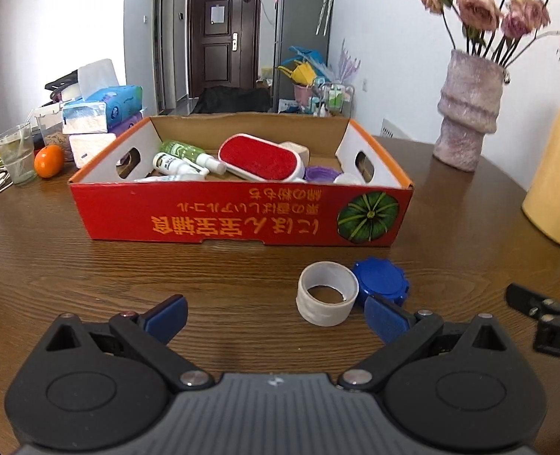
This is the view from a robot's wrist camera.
quick q: the surface at x=282, y=360 farther from cam than the surface at x=434, y=198? (yes/no)
=> no
quick q: the surface at x=310, y=352 farther from cam than the surface at x=455, y=382? (yes/no)
=> yes
quick q: the surface at x=163, y=200 farther from cam than the surface at x=195, y=13? (yes/no)
=> no
Range to the surface at x=492, y=233? Use cm. Just the number.
=> 30.6
Taking depth into account, what's the distance between the surface at x=455, y=382 and the surface at x=310, y=352? Use cm. Just the number.
=> 13.9
Please compute the straight-line distance between the surface at x=282, y=360 and the surface at x=163, y=200. Use cm. Just the number.
=> 16.0
Judging from the image, how far is the surface at x=195, y=13 from the surface at x=492, y=233? Use cm. Just the number.
=> 483.7
